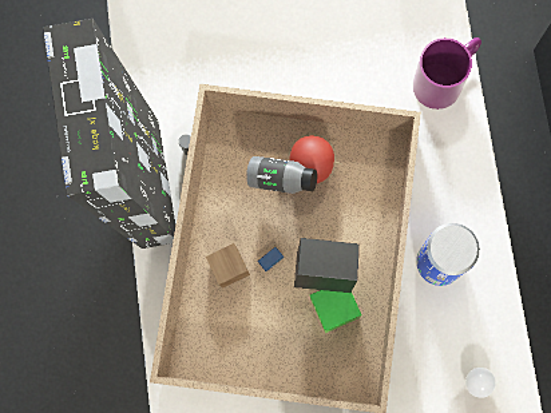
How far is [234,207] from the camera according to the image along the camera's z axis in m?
1.110

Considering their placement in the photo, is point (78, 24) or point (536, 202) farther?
point (536, 202)

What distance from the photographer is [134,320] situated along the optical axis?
172.1cm

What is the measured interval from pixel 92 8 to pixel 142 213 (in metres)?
1.111

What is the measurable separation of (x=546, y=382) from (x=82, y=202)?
3.897 feet

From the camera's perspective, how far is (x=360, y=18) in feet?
3.818

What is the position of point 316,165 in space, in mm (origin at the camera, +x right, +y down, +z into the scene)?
(55, -55, 1053)

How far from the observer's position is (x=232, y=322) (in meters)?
1.076

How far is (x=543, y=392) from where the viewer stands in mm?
1633

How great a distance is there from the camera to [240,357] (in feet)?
3.494

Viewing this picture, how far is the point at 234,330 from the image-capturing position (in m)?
1.073

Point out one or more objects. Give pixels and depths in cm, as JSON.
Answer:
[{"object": "mug", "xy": [443, 70], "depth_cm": 113.5}, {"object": "can", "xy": [448, 254], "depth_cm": 95.9}, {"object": "ball", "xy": [480, 382], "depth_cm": 100.2}, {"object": "box", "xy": [326, 265], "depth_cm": 97.3}]

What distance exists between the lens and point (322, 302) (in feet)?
3.355

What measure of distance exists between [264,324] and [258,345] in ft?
0.098

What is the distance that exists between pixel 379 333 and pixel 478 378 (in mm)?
145

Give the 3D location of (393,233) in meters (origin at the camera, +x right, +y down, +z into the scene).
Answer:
(0.165, 0.037, 1.089)

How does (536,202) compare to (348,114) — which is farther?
(536,202)
